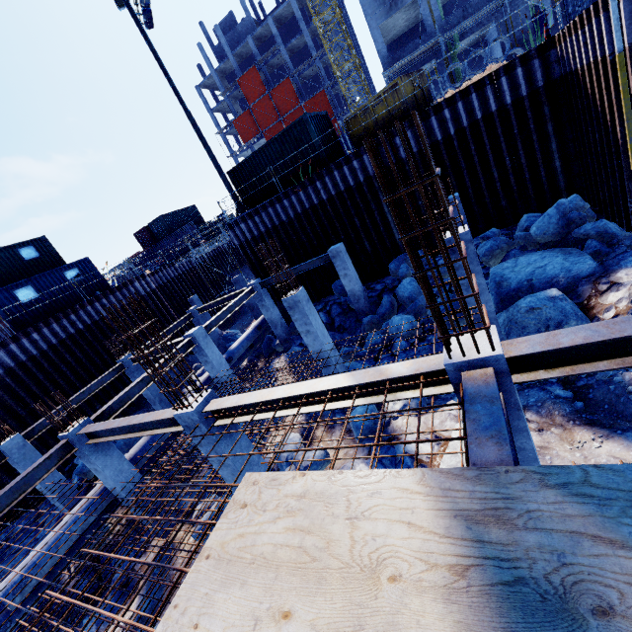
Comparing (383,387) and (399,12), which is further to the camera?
(399,12)

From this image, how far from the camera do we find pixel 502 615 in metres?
1.71

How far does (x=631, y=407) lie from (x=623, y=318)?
4498 mm

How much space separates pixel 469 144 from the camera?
12641 mm

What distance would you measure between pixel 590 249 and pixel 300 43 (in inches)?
2214

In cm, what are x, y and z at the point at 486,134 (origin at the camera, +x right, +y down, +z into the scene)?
(664, -706, 1231)

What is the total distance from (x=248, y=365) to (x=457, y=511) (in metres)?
18.0

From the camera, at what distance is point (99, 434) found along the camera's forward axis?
817cm

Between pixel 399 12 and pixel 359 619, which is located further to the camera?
pixel 399 12

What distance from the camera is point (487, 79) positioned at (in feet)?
37.9

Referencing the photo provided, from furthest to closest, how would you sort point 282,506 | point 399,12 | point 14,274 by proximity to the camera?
1. point 399,12
2. point 14,274
3. point 282,506

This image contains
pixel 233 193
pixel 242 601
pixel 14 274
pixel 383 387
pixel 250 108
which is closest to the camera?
pixel 242 601

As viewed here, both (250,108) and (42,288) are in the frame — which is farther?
(250,108)

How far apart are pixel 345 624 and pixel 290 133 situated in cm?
1761

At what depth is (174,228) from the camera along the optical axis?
36844 mm

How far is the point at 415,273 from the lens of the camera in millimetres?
3230

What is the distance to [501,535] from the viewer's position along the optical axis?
202 centimetres

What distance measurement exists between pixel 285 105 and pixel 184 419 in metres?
54.6

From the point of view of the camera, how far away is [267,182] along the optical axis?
58.0 feet

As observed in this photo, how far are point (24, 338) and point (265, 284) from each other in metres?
12.1

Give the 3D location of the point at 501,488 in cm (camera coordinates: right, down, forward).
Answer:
(133, 124, 227)

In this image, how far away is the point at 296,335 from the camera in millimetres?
17812

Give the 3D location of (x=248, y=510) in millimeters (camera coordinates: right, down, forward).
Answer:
(-684, 1961, 3193)
